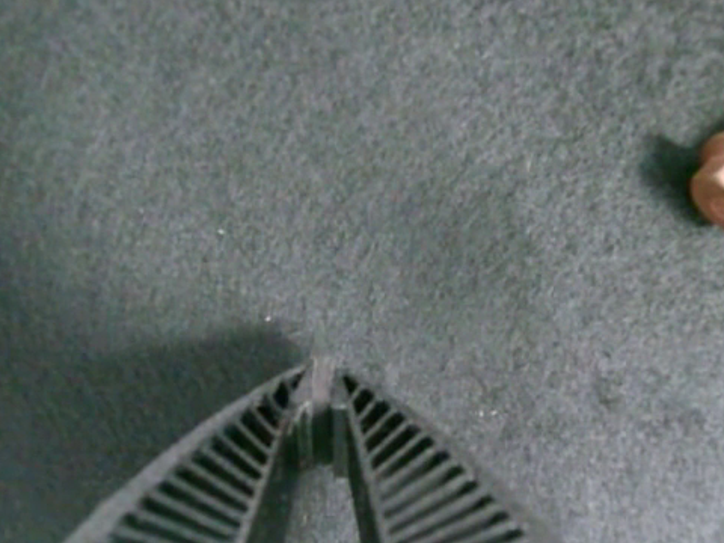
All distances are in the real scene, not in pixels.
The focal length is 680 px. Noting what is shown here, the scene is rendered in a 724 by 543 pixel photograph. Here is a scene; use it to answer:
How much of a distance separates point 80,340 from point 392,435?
0.253 feet

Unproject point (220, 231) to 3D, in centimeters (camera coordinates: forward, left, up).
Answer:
(14.3, 2.9, 0.8)

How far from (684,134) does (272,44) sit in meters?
0.086

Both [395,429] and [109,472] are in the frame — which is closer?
[395,429]

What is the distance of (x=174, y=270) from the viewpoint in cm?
14.4

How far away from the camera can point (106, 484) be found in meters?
0.141

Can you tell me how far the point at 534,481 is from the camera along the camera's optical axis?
0.429ft

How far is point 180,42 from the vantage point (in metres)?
0.149

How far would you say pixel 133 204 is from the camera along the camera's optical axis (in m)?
0.146

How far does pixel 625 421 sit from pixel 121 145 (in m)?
0.118

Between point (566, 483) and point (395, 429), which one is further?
point (566, 483)

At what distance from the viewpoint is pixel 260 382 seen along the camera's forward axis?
0.139 m

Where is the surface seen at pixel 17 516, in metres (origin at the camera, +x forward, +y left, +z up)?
(0.142, 0.071, -0.051)

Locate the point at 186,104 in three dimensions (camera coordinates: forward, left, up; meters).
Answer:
(0.147, 0.037, 0.035)

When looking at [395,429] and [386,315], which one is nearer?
[395,429]

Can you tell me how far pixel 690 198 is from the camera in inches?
5.23

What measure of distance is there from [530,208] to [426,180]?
2.2cm

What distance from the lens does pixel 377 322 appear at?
13.8 centimetres

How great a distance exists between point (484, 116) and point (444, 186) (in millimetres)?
16

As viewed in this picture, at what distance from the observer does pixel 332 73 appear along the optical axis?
14.4 cm

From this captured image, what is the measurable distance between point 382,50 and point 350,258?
0.143 ft
